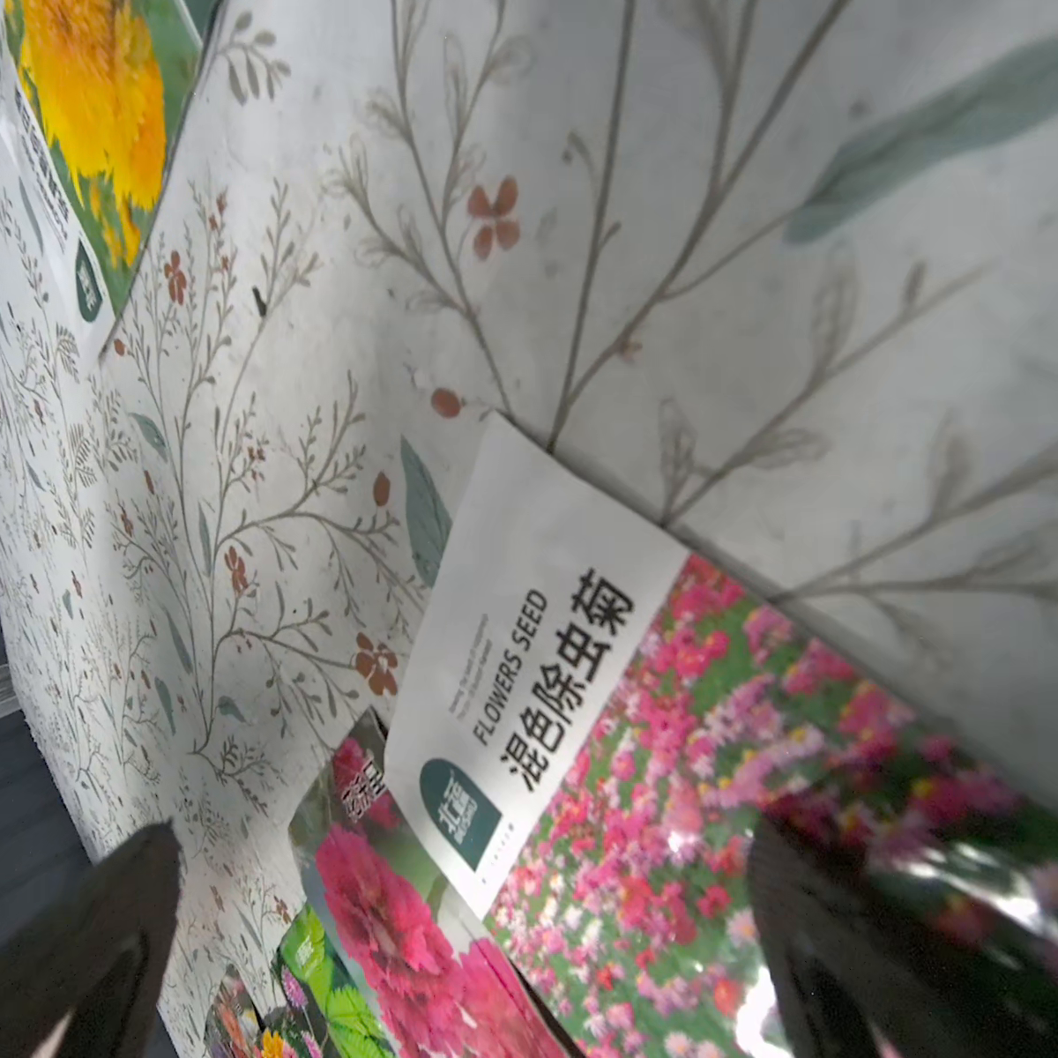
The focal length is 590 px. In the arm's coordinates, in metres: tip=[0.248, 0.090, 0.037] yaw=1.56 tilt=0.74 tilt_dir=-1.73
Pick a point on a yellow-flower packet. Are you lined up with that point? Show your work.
Yellow-flower packet: pixel (94, 137)
Spot straight below the gripper: (586, 749)
Error right in the image ~ -0.197 m
Error up in the image ~ 0.120 m
Image right, in the arm's axes = (cos(yaw), sin(yaw)) = (cos(1.56), sin(1.56)) = (0.011, 1.000)
Image up, in the arm's axes = (-sin(yaw), cos(yaw)) = (-1.000, 0.011)
Move = error right * image right + error up * image up = -0.197 * (0.011, 1.000) + 0.120 * (-1.000, 0.011) = (-0.122, -0.196) m
Target = tip + move = (0.248, 0.090) + (-0.122, -0.196) = (0.126, -0.106) m
Length of the move = sqrt((-0.122)**2 + (-0.196)**2) = 0.231 m
Lined up (within 0.02 m)? 0.231 >= 0.02, so no
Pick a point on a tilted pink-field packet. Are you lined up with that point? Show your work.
Tilted pink-field packet: pixel (615, 780)
Spot straight below the gripper: (586, 749)
Error right in the image ~ 0.007 m
Error up in the image ~ -0.003 m
Image right, in the arm's axes = (cos(yaw), sin(yaw)) = (cos(1.56), sin(1.56)) = (0.011, 1.000)
Image up, in the arm's axes = (-sin(yaw), cos(yaw)) = (-1.000, 0.011)
Move = error right * image right + error up * image up = 0.007 * (0.011, 1.000) + (-0.003) * (-1.000, 0.011) = (0.003, 0.007) m
Target = tip + move = (0.248, 0.090) + (0.003, 0.007) = (0.251, 0.097) m
Length of the move = sqrt(0.003**2 + 0.007**2) = 0.008 m
Lined up (within 0.02 m)? 0.008 < 0.02, so yes
